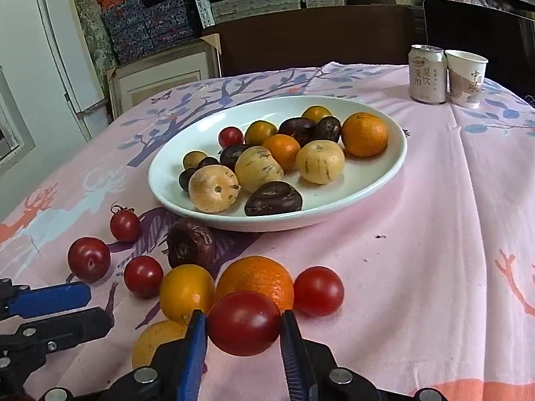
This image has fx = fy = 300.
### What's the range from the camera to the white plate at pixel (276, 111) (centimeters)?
37.2

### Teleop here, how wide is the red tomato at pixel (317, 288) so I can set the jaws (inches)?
1.1

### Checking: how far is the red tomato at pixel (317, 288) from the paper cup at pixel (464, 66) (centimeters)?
42.4

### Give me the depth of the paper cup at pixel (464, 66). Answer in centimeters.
29.9

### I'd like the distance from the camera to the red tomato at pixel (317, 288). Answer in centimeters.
16.5

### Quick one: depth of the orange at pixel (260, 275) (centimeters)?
16.1

